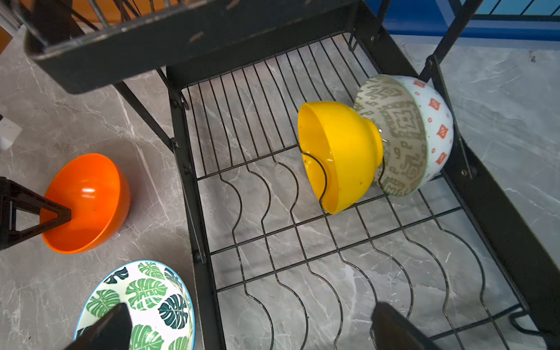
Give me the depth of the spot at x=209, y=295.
roughly 233 millimeters
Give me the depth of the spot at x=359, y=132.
roughly 224 millimeters
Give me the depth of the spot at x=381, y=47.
roughly 333 millimeters
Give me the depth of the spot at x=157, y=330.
roughly 251 millimeters
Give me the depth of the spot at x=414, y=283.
roughly 274 millimeters
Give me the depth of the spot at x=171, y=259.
roughly 288 millimeters
